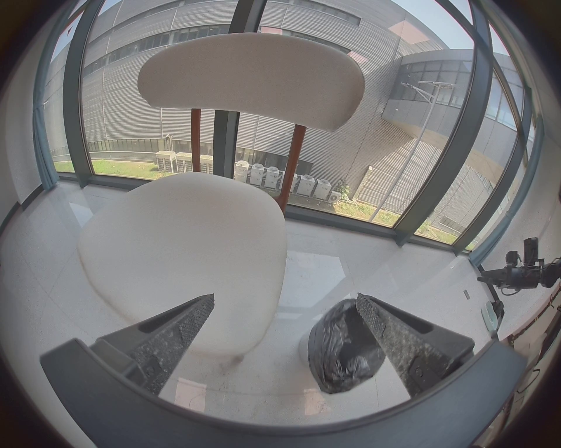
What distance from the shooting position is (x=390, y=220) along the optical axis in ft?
3.786

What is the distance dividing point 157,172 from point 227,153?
1.809 ft

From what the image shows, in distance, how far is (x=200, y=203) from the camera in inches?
10.75

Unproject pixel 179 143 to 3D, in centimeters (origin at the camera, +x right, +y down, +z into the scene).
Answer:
(-57.2, -45.8, 70.2)

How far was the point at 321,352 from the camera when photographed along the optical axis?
0.286 meters

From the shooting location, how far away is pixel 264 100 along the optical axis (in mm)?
241

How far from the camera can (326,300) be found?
0.645 metres

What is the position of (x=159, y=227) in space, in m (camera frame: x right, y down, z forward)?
(-0.199, 0.005, 0.209)

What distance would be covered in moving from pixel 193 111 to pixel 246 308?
481 mm

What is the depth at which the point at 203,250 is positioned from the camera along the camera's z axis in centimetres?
20.4

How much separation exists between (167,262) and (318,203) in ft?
3.242

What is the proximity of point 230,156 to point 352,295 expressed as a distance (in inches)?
38.65

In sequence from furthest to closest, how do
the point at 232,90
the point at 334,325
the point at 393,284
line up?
the point at 393,284 > the point at 334,325 > the point at 232,90

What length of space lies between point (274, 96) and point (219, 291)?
0.329 m

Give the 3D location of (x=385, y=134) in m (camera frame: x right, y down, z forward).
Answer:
(0.634, -0.544, 0.716)

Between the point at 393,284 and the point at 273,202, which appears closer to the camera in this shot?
the point at 273,202

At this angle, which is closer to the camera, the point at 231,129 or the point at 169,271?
the point at 169,271

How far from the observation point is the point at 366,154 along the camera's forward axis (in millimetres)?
811

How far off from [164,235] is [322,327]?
405mm

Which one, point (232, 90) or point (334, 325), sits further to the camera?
point (334, 325)

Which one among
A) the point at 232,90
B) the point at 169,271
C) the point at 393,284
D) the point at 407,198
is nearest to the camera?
the point at 169,271

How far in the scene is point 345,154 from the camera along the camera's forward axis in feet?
2.682

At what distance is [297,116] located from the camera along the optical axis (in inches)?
9.80
